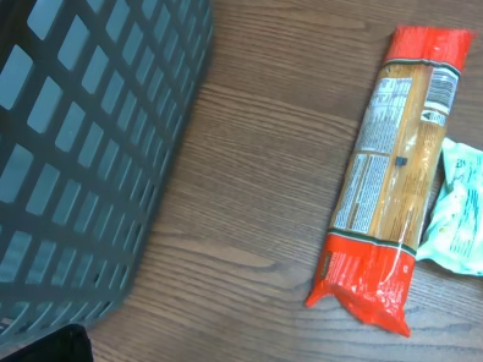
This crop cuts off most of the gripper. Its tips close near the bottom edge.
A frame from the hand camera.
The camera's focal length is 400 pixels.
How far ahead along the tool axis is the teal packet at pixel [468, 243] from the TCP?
Estimated 8.5 inches.

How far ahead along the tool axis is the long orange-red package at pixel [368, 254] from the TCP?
Estimated 8.2 inches.

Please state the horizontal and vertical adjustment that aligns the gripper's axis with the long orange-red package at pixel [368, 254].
Shift 2.5 inches right and 4.3 inches down.

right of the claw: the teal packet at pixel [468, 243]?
yep

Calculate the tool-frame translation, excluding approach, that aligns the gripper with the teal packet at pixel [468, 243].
It's 5.8 inches right and 4.0 inches down.

